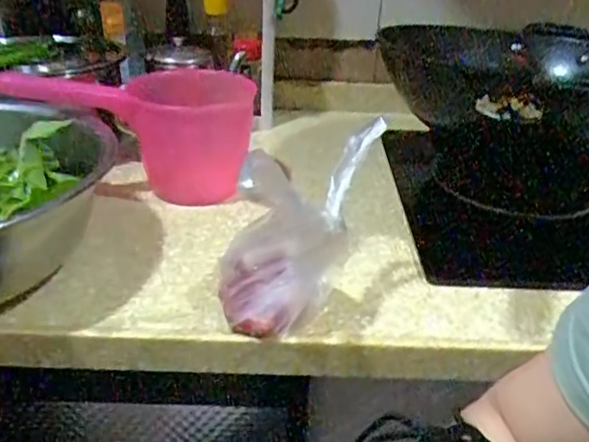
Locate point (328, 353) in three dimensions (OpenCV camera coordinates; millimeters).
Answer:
(27, 107, 461)

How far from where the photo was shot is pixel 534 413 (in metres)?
0.333

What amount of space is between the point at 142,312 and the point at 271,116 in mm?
499

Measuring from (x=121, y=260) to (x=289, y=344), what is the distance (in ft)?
0.656

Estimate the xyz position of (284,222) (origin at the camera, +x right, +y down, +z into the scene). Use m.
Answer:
(-0.008, 0.001, 0.471)

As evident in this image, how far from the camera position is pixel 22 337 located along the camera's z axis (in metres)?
0.453

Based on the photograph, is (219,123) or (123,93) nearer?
(123,93)

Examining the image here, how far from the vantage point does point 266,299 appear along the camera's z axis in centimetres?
44.7

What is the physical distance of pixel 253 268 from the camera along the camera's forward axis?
1.549 ft

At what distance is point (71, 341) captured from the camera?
1.501ft

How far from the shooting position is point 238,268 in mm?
468

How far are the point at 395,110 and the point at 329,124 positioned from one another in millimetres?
158

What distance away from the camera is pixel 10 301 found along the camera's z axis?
18.73 inches

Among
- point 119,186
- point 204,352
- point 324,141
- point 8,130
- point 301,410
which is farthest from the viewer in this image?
point 324,141

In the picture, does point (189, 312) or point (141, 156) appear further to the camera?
point (141, 156)

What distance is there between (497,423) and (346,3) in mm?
666

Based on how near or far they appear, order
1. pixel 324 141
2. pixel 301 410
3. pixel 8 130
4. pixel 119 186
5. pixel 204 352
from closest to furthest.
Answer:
pixel 204 352 → pixel 301 410 → pixel 8 130 → pixel 119 186 → pixel 324 141

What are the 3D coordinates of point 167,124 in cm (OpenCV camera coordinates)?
(-14.6, -11.1, 65.8)

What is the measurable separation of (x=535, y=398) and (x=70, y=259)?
405mm

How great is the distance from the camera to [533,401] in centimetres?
33.4

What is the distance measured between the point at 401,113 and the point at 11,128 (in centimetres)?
59.0

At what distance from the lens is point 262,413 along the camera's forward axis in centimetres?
52.5

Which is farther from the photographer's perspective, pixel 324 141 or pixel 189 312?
pixel 324 141
